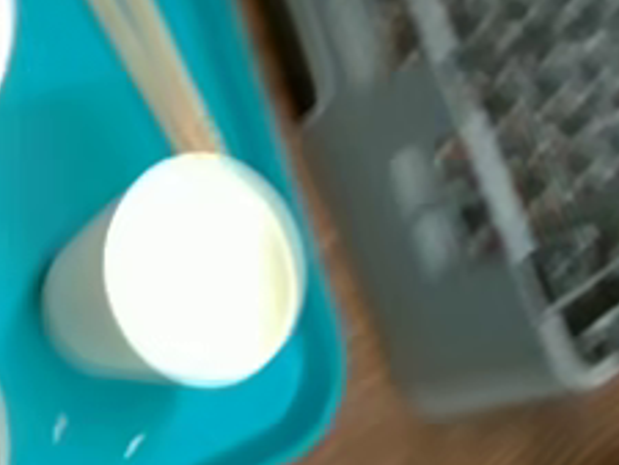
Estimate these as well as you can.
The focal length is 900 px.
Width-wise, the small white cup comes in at 9.0 centimetres.
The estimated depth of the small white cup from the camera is 30.3 centimetres.
